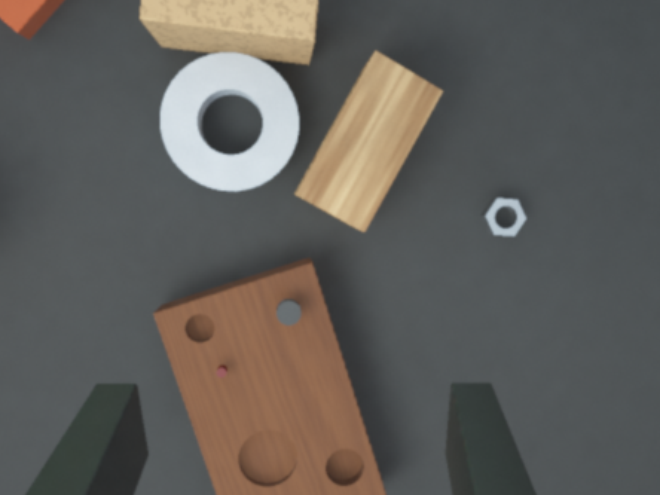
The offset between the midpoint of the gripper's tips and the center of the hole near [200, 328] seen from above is 1.9 inches.
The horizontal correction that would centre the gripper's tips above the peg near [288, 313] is 0.6 inches.
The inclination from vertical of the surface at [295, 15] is 90°.
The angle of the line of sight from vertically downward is 6°.
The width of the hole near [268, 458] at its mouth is 1.2 inches.
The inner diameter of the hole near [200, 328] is 0.6 inches.
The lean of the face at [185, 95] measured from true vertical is 90°.
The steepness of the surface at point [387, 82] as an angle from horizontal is 0°.
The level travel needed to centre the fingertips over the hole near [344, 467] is 4.0 inches.
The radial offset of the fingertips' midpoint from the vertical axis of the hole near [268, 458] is 3.6 inches.
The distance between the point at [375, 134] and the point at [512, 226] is 3.8 inches.
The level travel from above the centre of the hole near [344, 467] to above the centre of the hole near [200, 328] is 4.0 inches.
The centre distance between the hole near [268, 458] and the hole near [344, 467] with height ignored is 1.5 inches.
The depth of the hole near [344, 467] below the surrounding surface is 0.3 inches.
